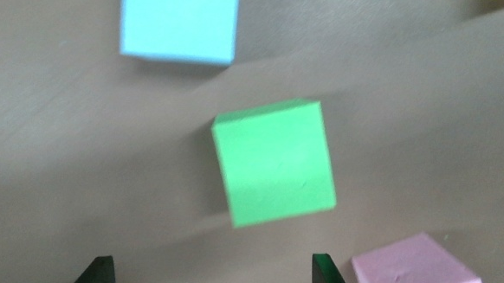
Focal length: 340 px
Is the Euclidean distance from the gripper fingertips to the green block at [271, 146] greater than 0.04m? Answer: yes
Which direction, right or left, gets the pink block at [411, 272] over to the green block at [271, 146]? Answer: left
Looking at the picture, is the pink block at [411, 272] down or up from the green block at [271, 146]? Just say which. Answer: down
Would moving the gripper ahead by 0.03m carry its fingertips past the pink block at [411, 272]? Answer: no
